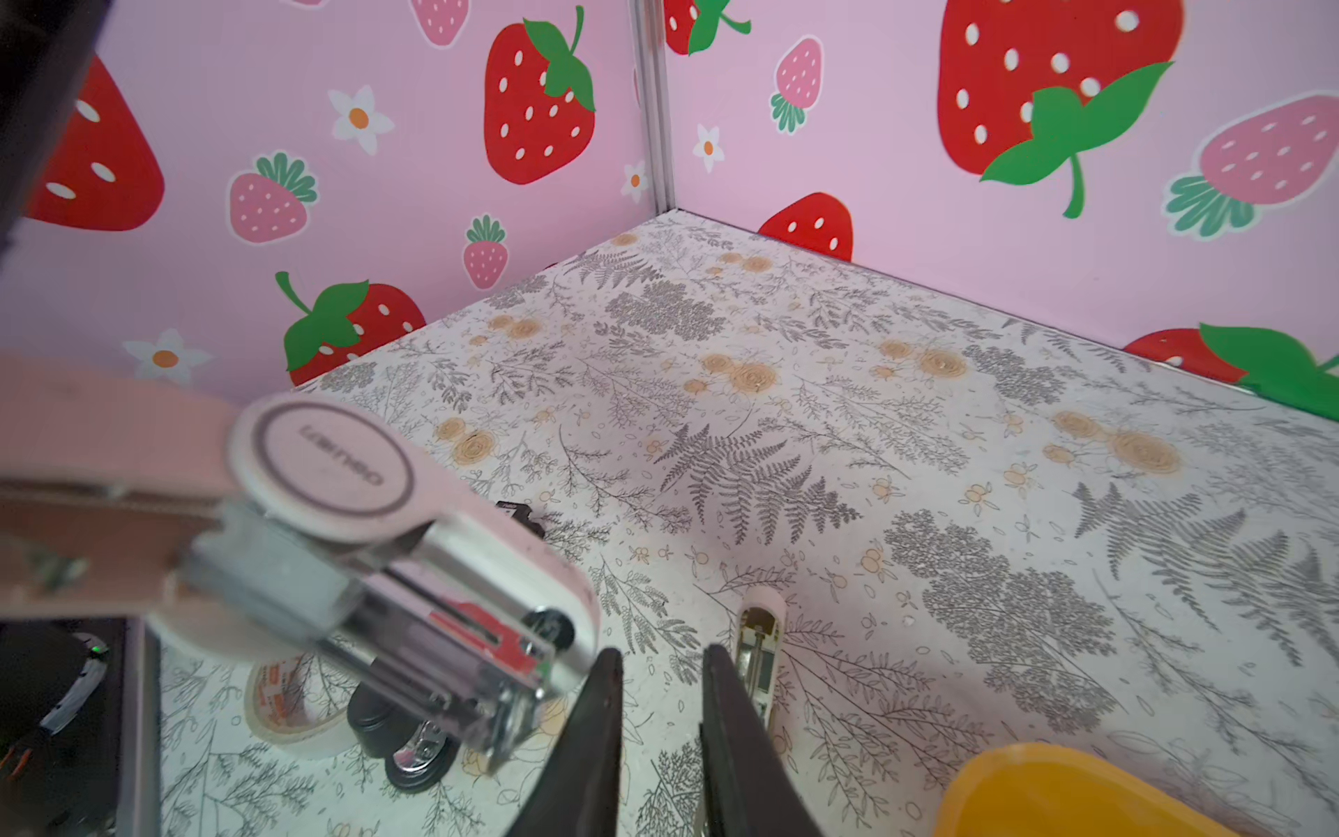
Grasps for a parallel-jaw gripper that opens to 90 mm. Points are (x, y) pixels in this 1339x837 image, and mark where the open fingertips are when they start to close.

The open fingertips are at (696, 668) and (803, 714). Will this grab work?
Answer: No

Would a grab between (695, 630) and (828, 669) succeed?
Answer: Yes

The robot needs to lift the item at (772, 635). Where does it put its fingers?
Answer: [[716, 638], [803, 664]]

